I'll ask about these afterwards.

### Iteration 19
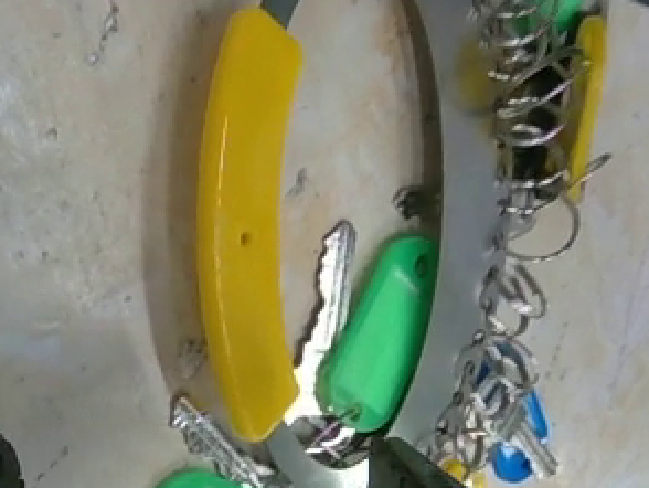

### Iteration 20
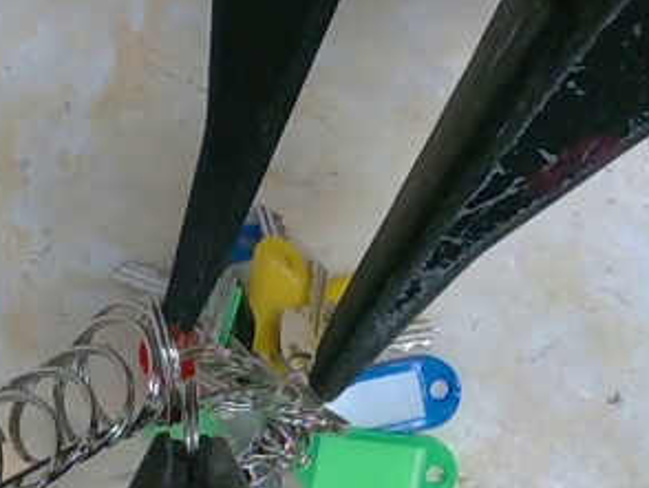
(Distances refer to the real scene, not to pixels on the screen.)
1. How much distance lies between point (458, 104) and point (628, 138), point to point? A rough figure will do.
3 centimetres.
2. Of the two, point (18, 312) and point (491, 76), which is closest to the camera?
Point (491, 76).
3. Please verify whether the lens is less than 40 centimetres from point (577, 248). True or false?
True.
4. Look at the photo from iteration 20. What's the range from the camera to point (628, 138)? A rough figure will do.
11 centimetres.
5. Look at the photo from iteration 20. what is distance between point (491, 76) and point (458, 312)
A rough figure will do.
15 centimetres.
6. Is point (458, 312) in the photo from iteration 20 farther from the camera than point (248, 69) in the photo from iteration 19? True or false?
True.
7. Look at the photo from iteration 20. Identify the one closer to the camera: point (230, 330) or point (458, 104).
Point (458, 104).
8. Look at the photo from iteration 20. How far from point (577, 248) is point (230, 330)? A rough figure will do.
11 centimetres.
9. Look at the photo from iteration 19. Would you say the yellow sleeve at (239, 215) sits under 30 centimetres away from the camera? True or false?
True.
